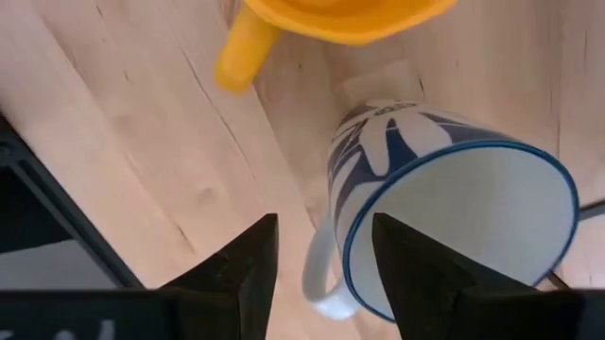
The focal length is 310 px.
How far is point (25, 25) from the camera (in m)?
0.165
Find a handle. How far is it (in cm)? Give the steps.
Pixel: (252, 34)
Edges: (226, 42), (263, 60)
Size in the image = sqrt((263 - 226)^2 + (60 - 42)^2) = 41 px
Real size ≈ 1.3 cm
Depth = focal length * real size / size in the image = 310 * 1.3 / 41 = 9.8 cm
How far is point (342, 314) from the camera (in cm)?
13.7
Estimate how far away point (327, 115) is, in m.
0.194
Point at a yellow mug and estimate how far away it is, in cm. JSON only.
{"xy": [343, 22], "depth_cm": 9.5}
